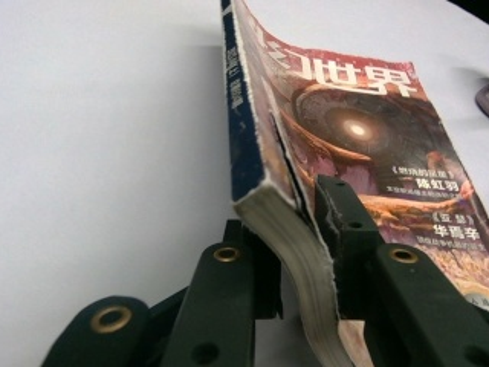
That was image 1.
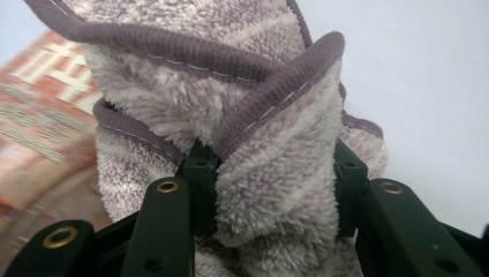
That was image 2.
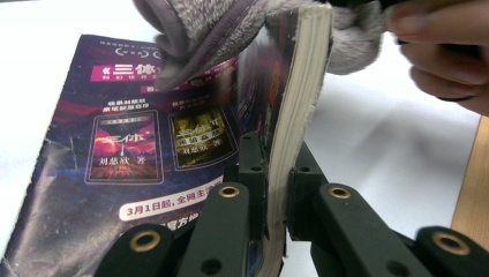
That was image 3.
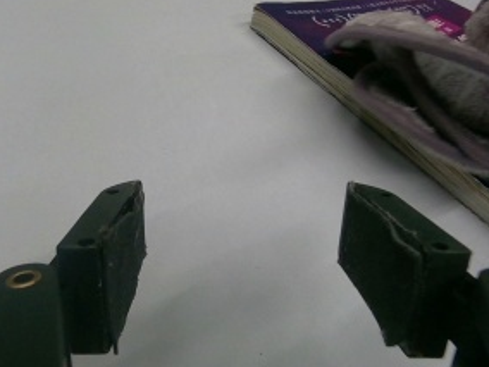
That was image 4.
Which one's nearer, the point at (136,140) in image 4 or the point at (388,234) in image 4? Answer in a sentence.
Of the point at (136,140) in image 4 and the point at (388,234) in image 4, the shallower in depth is the point at (388,234) in image 4.

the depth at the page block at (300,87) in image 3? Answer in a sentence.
The page block at (300,87) in image 3 sits 71 mm from the camera.

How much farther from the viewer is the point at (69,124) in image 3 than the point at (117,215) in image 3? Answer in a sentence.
Taking the point at (117,215) in image 3 as the reference, the point at (69,124) in image 3 is farther away by 44 mm.

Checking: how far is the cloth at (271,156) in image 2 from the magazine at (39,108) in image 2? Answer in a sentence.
Going straight from the cloth at (271,156) in image 2 to the magazine at (39,108) in image 2 covers 125 mm.

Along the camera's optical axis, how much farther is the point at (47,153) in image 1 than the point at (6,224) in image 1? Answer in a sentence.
The point at (47,153) in image 1 is farther from the camera than the point at (6,224) in image 1 by 28 mm.

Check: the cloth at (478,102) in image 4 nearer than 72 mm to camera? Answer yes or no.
No

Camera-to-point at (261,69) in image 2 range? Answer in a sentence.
The distance between the lens and the point at (261,69) in image 2 is 74 mm.

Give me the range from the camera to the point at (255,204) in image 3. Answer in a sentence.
The estimated depth of the point at (255,204) in image 3 from the camera is 79 mm.

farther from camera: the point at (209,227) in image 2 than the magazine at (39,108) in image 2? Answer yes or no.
No

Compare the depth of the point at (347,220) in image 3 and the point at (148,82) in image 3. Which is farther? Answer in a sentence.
Between the point at (347,220) in image 3 and the point at (148,82) in image 3, the greater distance from the camera belongs to the point at (148,82) in image 3.

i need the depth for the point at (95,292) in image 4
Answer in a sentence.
The point at (95,292) in image 4 has a depth from the camera of 65 mm.

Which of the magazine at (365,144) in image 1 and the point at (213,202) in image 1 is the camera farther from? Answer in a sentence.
Measured from the camera, the farther of the magazine at (365,144) in image 1 and the point at (213,202) in image 1 is the magazine at (365,144) in image 1.

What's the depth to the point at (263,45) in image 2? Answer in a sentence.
The distance between the lens and the point at (263,45) in image 2 is 84 mm.

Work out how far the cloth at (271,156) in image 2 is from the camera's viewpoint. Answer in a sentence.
The image puts the cloth at (271,156) in image 2 at a depth of 70 mm.

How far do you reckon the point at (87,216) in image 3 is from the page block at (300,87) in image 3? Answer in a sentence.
distance from the point at (87,216) in image 3 to the page block at (300,87) in image 3 is roughly 129 mm

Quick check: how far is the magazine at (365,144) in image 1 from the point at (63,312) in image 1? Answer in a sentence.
A string stretched from the magazine at (365,144) in image 1 to the point at (63,312) in image 1 would measure 180 mm.

